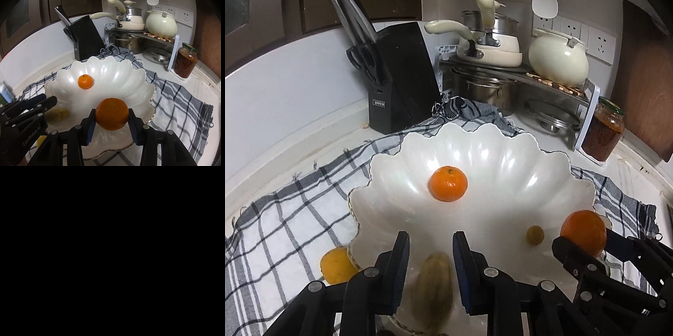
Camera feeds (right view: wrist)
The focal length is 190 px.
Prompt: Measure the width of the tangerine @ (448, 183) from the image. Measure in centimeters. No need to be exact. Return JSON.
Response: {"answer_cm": 5}

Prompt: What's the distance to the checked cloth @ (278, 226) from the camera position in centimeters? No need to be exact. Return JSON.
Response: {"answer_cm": 23}

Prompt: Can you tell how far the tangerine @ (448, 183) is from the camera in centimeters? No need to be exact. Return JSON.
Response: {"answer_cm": 23}

